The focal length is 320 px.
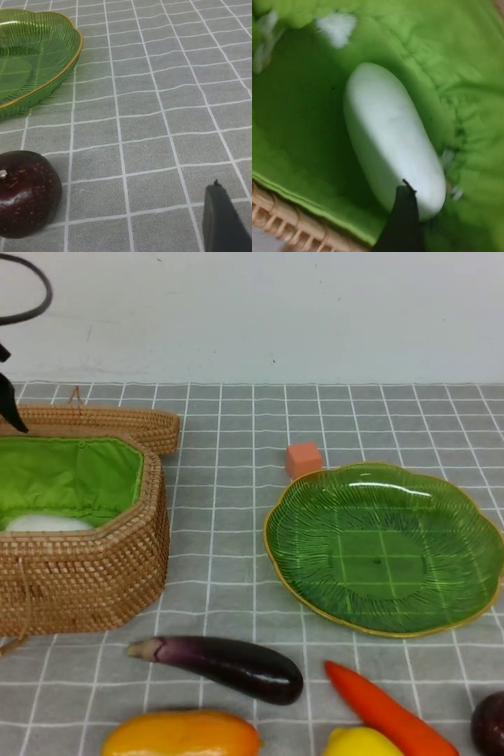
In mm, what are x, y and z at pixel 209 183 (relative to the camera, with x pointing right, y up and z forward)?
(71, -49, 268)

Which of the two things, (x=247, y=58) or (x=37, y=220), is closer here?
(x=37, y=220)

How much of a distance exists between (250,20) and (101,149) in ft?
1.06

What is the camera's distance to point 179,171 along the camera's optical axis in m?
0.28

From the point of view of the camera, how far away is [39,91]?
34.0 cm

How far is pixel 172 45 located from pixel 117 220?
28.3 centimetres

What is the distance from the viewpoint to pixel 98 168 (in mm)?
292

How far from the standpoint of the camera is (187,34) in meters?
0.47

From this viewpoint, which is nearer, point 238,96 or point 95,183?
point 95,183

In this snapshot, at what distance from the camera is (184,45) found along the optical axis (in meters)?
0.44

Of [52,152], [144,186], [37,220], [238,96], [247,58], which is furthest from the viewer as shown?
[247,58]

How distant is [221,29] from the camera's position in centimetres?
46.6

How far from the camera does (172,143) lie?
307 mm

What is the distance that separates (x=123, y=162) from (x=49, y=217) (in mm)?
86

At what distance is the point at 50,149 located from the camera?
31.8cm

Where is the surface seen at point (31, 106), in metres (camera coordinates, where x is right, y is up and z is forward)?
(-0.105, 0.022, 0.355)

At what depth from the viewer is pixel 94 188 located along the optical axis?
0.902ft

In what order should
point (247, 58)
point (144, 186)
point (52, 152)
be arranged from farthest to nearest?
point (247, 58), point (52, 152), point (144, 186)

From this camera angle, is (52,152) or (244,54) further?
(244,54)

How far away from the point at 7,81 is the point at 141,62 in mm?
177

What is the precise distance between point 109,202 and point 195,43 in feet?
0.92

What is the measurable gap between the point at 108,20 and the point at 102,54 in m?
0.11

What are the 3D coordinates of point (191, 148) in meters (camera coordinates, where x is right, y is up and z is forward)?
(0.062, -0.021, 0.299)
